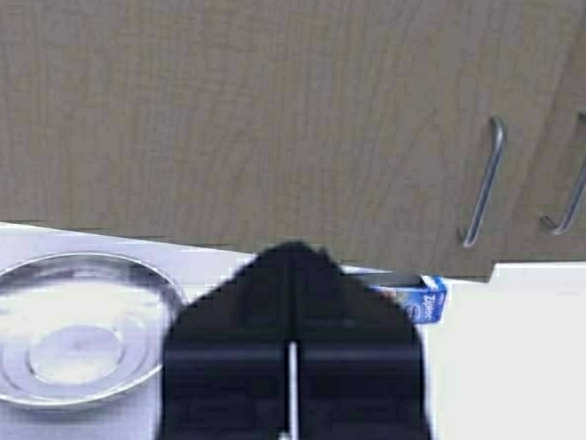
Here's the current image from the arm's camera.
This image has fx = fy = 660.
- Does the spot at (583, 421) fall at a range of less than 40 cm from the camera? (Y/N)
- N.
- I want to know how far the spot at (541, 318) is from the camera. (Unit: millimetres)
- 1032 mm.
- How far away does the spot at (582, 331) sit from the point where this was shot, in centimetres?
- 101.5 cm.
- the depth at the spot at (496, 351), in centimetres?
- 94.9 cm.
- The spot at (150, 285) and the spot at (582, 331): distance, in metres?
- 0.660 m.
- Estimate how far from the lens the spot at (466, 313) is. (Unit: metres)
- 1.020 m.
